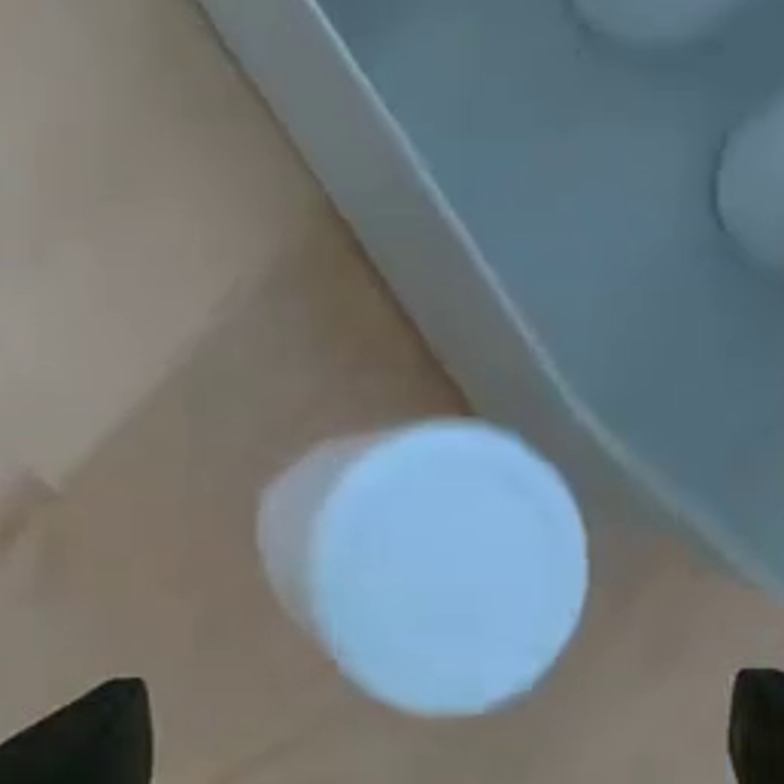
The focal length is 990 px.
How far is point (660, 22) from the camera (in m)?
0.200
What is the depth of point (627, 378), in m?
0.207
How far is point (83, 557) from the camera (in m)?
0.187
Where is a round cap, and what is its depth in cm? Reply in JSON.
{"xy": [448, 536], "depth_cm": 12.3}
